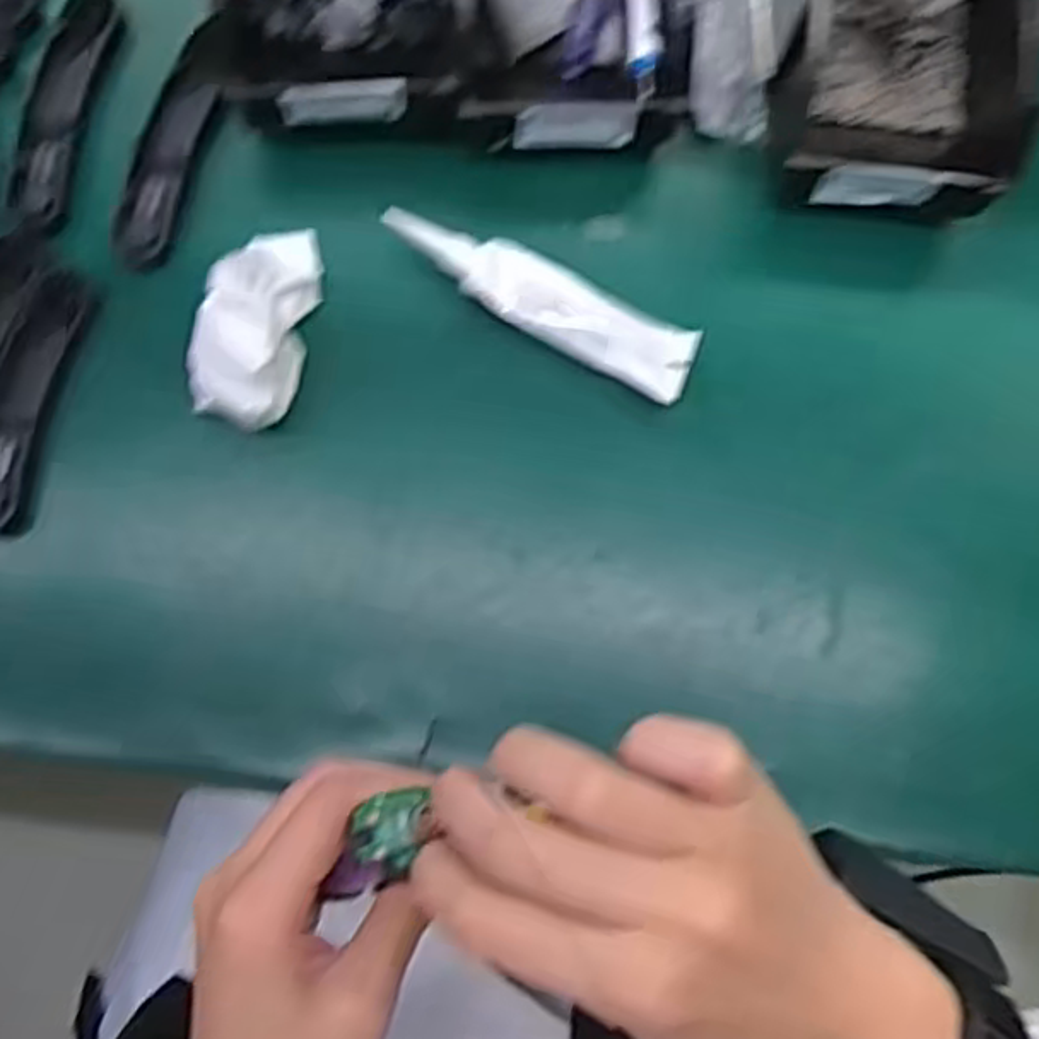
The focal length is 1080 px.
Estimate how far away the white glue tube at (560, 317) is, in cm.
49.9
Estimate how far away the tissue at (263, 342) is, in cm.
47.7
